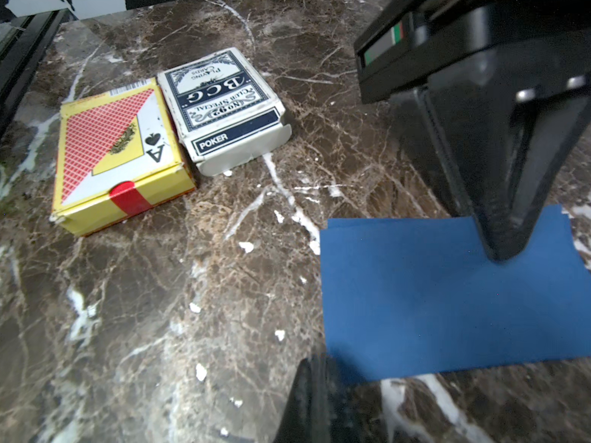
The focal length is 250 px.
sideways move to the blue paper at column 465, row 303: 64 millimetres right
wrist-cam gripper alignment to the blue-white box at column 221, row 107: 62 millimetres left, 76 millimetres up
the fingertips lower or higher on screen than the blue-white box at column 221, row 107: lower
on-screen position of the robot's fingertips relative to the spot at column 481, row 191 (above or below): below
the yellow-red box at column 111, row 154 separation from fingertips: 159 millimetres
